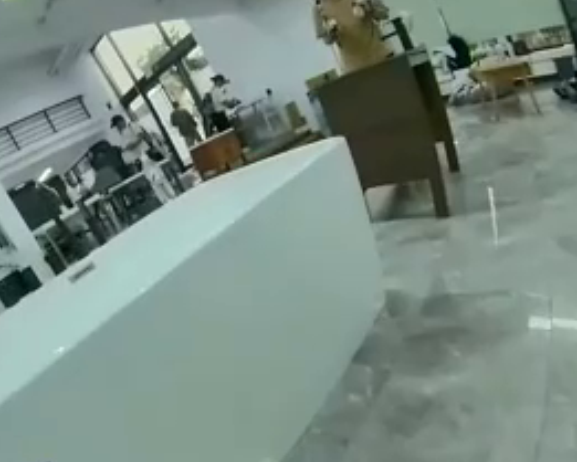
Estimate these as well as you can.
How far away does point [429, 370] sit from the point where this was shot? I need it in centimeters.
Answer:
Roughly 91.1cm
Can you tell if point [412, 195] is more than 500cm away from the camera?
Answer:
No
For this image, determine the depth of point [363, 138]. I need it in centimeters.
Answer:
Roughly 177.0cm
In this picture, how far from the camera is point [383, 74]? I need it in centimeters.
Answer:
Roughly 159.1cm
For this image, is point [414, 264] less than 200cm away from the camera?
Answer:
Yes
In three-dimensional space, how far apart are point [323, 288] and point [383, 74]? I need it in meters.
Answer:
Roughly 1.122m
